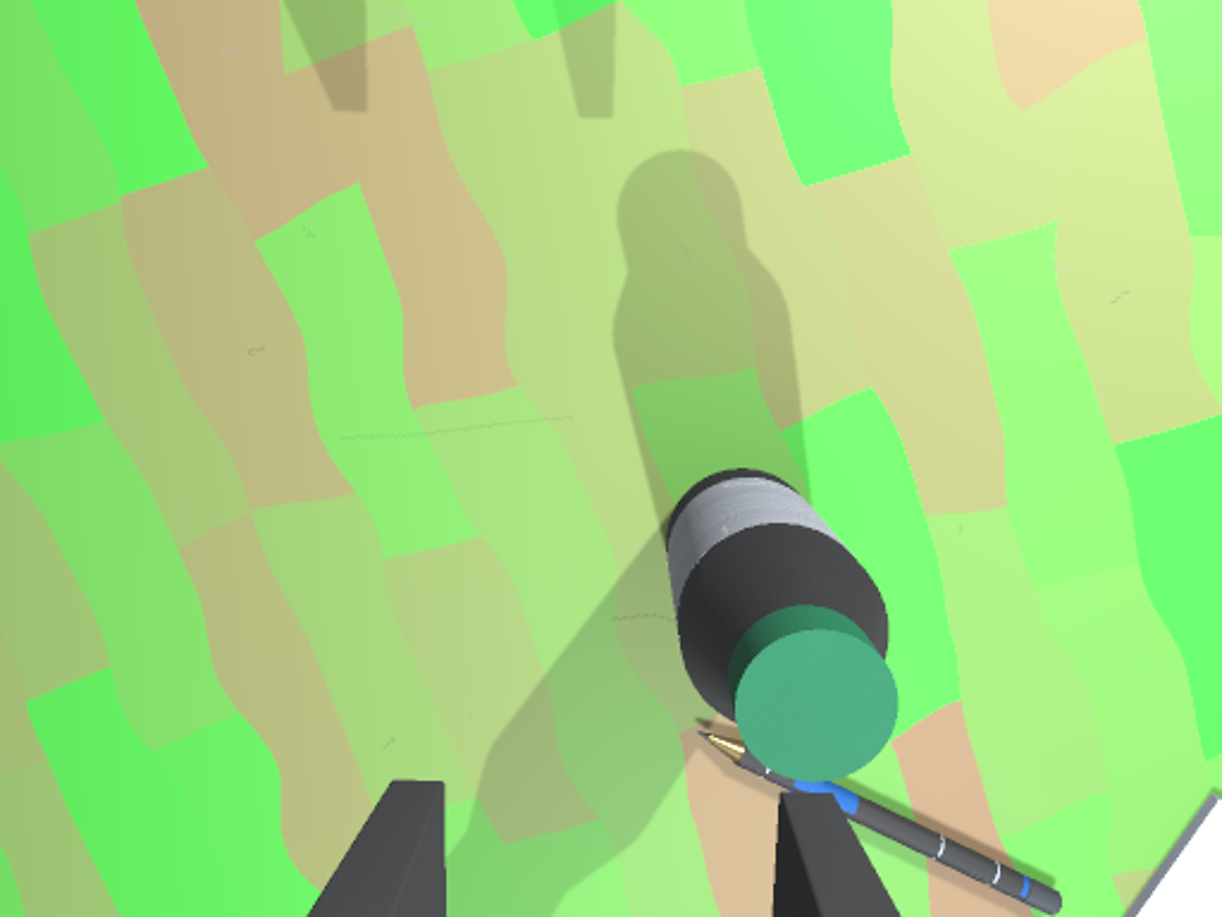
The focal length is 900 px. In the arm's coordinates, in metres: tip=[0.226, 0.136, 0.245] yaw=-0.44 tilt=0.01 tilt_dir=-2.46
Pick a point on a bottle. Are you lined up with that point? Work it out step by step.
Bottle: at (781, 626)
Going straight down, the gripper lands at: (620, 552)
Offset right in the image ≈ 0.031 m
Offset up in the image ≈ 0.018 m (as if seen from straight overhead; perspective puts the point's pixel below the landing spot)
Image right, in the arm's axes = (cos(yaw), sin(yaw)) = (cos(-0.44), sin(-0.44)) = (0.905, -0.426)
Image up, in the arm's axes = (-sin(yaw), cos(yaw)) = (0.426, 0.905)
Move = offset right × image right + offset up × image up = 0.031 × (0.905, -0.426) + 0.018 × (0.426, 0.905) = (0.036, 0.003) m
Goal = tip + move = (0.226, 0.136) + (0.036, 0.003) = (0.262, 0.139) m
Length of the move = √(0.036² + 0.003²) = 0.036 m
Lined up (within 0.02 m)? 0.036 ≥ 0.02, so no
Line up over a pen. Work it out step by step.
Pen: at (905, 832)
Going straight down, the gripper lands at: (620, 552)
Offset right in the image ≈ 0.094 m
Offset up in the image ≈ -0.086 m
Image right, in the arm's axes = (cos(yaw), sin(yaw)) = (cos(-0.44), sin(-0.44)) = (0.905, -0.426)
Image up, in the arm's axes = (-sin(yaw), cos(yaw)) = (0.426, 0.905)
Move = offset right × image right + offset up × image up = 0.094 × (0.905, -0.426) + (-0.086) × (0.426, 0.905) = (0.048, -0.118) m
Goal = tip + move = (0.226, 0.136) + (0.048, -0.118) = (0.274, 0.018) m
Length of the move = √(0.048² + (-0.118)²) = 0.127 m
Lined up before moving (within 0.02 m)? 0.127 ≥ 0.02, so no
